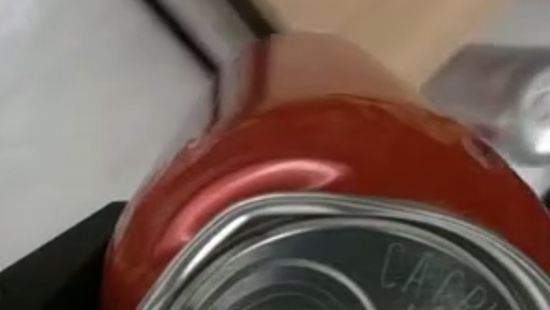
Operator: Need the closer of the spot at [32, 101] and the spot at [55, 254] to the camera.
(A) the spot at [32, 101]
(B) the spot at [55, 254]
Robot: (B)
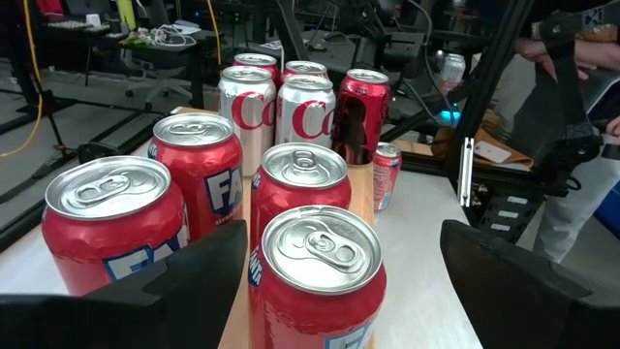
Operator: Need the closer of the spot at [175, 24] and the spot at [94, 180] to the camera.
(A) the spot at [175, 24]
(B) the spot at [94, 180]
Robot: (B)
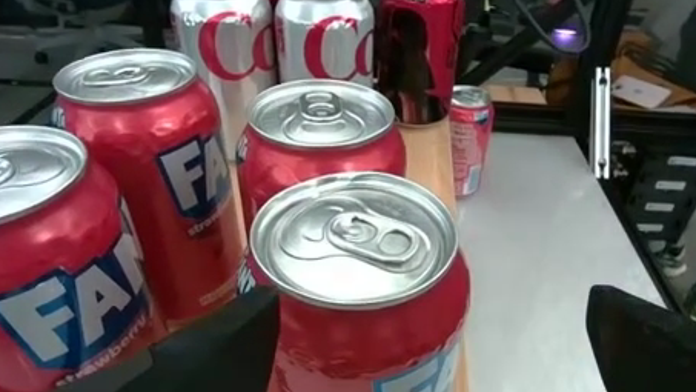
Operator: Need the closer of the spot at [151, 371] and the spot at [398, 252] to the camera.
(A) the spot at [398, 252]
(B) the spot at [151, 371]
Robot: (B)
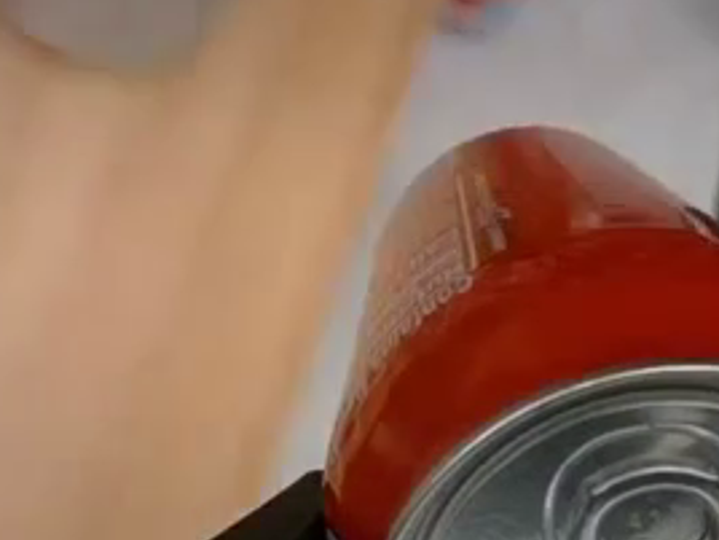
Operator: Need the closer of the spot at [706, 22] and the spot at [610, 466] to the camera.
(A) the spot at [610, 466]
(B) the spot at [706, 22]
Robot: (A)
